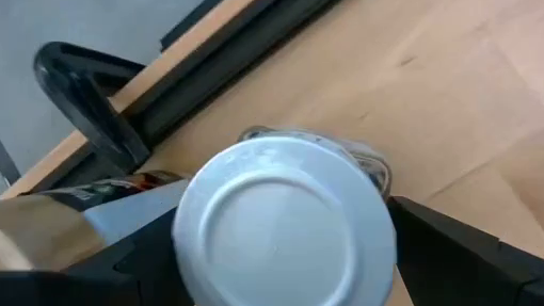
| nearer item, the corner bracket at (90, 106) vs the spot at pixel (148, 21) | the corner bracket at (90, 106) |
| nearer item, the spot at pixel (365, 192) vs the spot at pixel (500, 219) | the spot at pixel (365, 192) |
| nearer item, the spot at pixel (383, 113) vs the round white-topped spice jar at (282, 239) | the round white-topped spice jar at (282, 239) |
